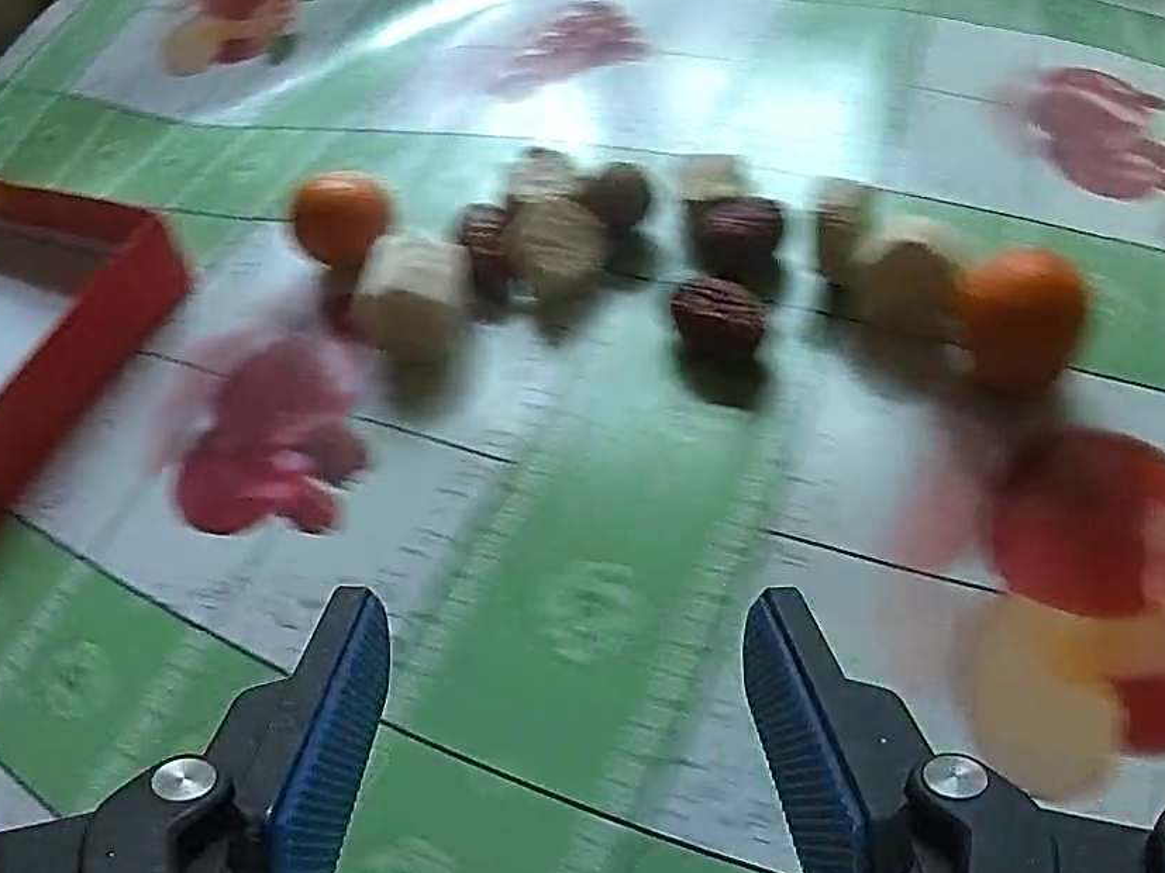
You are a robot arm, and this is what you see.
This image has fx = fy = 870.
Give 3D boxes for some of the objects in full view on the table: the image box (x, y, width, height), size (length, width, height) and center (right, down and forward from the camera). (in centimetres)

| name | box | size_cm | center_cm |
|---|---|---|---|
| orange fruit | [954, 249, 135, 145] | [3.0, 2.5, 3.1] | [10.2, -2.2, 18.5] |

